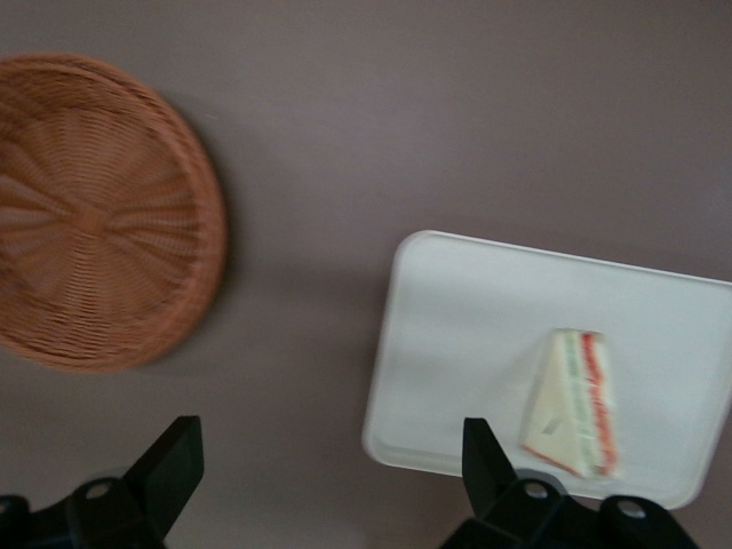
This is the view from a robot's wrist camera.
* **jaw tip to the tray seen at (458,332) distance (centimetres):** 33
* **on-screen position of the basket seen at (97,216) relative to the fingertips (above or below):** above
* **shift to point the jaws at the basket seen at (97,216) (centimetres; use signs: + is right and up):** (-26, 7)
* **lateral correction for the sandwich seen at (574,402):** right
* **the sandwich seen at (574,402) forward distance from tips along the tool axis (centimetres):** 30
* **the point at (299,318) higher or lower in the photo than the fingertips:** higher
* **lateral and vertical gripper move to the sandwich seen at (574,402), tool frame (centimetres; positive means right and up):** (24, -13)
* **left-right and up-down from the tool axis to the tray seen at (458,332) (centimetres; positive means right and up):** (11, -5)
